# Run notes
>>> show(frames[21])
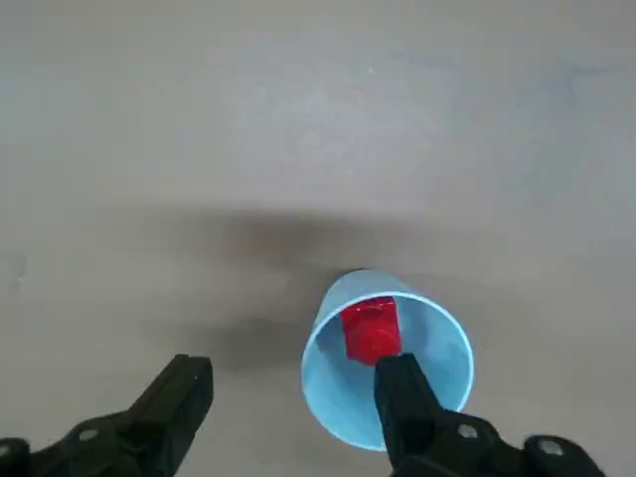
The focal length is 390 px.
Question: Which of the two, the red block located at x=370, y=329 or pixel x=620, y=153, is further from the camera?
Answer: pixel x=620, y=153

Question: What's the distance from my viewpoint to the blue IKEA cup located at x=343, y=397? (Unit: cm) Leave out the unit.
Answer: 20.0

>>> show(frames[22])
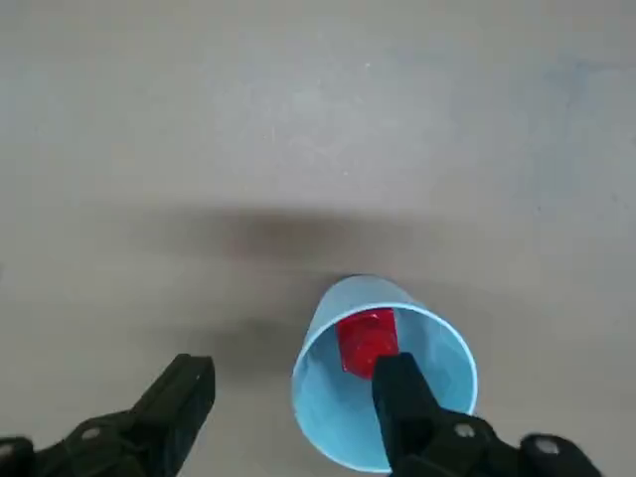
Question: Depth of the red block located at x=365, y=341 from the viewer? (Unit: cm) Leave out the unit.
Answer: 18.4

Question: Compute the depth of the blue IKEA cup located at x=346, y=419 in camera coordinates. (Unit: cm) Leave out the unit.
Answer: 18.5

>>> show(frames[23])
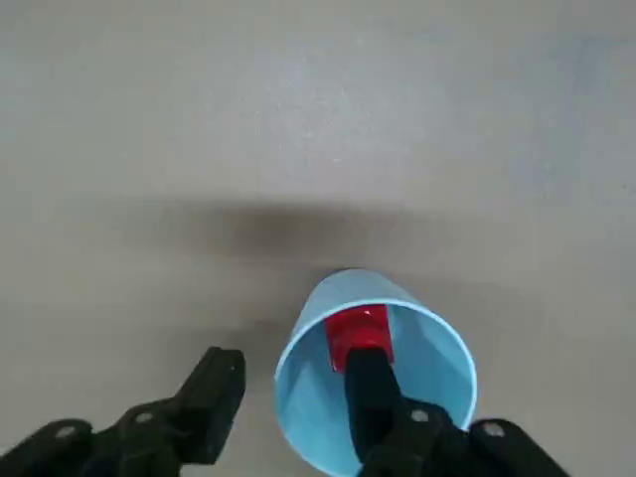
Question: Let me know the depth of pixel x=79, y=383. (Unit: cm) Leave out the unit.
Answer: 22.6

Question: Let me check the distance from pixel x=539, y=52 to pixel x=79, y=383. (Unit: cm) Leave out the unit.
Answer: 31.7

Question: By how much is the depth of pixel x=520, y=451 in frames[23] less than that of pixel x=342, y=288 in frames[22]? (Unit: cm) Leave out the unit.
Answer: 12.0

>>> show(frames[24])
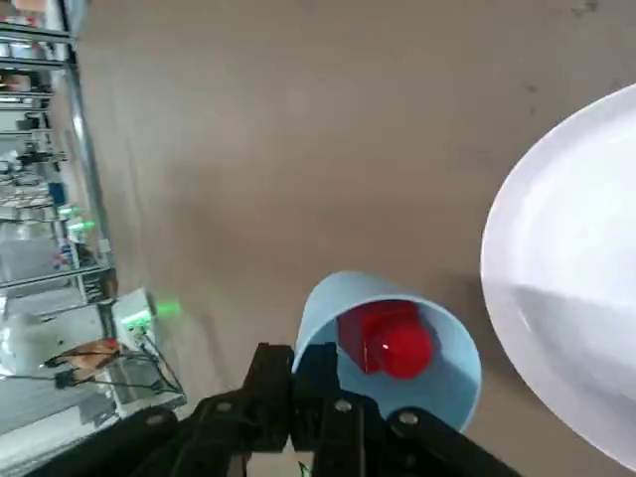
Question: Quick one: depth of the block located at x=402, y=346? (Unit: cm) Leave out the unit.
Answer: 16.5

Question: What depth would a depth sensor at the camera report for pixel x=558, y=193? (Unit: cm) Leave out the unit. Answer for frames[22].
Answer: 22.7

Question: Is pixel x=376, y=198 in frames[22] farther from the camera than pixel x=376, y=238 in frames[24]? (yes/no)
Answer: No.

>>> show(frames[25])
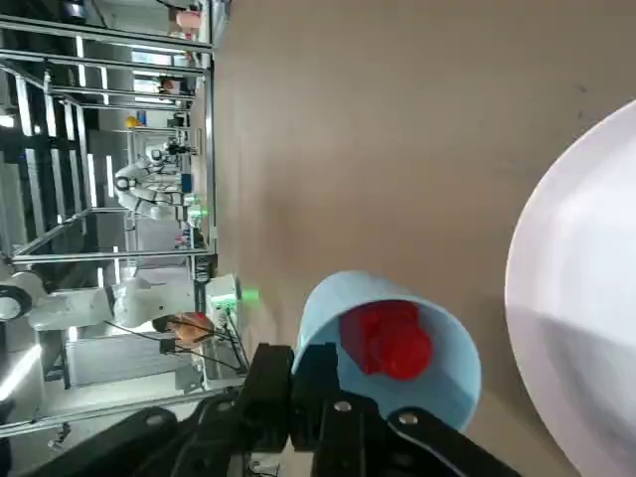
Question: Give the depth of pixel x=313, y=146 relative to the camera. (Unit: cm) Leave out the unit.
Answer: 56.3

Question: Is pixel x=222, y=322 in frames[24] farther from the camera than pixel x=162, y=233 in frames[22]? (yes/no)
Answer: Yes.

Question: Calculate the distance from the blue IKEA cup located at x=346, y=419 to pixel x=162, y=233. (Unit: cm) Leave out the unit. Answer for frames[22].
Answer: 14.5

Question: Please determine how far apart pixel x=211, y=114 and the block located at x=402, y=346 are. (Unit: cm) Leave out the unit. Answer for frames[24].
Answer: 50.3

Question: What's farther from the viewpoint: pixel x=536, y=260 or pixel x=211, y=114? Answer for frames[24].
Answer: pixel x=211, y=114

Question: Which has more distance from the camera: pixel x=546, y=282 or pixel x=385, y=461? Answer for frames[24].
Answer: pixel x=546, y=282

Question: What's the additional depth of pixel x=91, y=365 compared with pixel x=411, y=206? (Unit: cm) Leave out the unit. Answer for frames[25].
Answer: 419.3

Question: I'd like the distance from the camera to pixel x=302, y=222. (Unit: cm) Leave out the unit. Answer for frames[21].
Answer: 23.9

